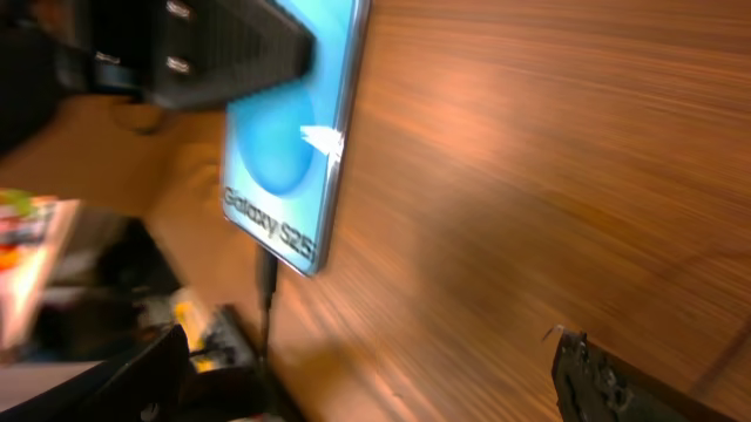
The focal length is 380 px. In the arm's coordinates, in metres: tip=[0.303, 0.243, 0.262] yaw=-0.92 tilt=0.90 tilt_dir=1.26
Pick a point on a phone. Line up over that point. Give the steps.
Phone: at (285, 144)
Where the gripper would land: (569, 325)
Gap right in the picture: about -0.047 m
Gap up in the picture: about 0.071 m
Picture right, in the arm's axes = (cos(yaw), sin(yaw)) = (cos(-0.92), sin(-0.92)) = (0.606, -0.796)
Picture up, in the arm's axes = (-sin(yaw), cos(yaw)) = (0.796, 0.606)
Move = gap right * picture right + gap up * picture up = -0.047 * (0.606, -0.796) + 0.071 * (0.796, 0.606) = (0.028, 0.080) m
Target = tip + move = (0.303, 0.243) + (0.028, 0.080) = (0.331, 0.323) m
Length of the move = sqrt(0.028^2 + 0.080^2) = 0.085 m
Lined up to begin with (within 0.02 m)? 0.085 >= 0.02, so no
